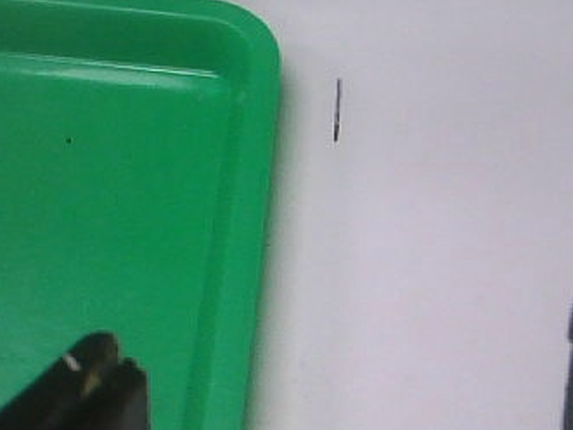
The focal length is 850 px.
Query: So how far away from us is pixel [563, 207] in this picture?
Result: Looks like 15.5 in.
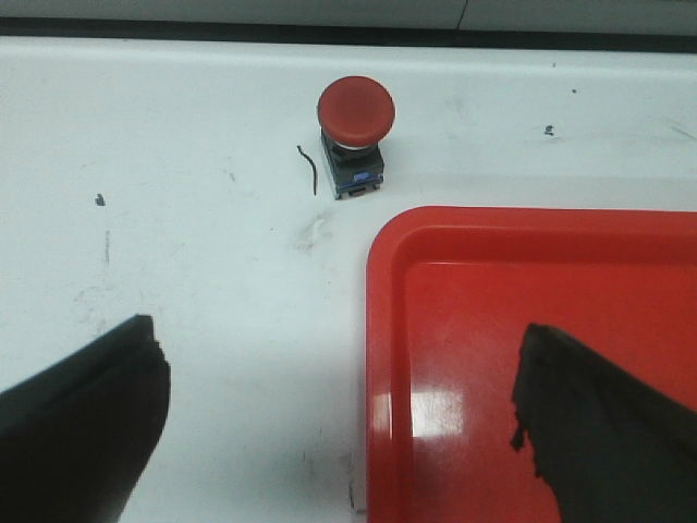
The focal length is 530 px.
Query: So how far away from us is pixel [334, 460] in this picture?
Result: Looks like 11.0 in.
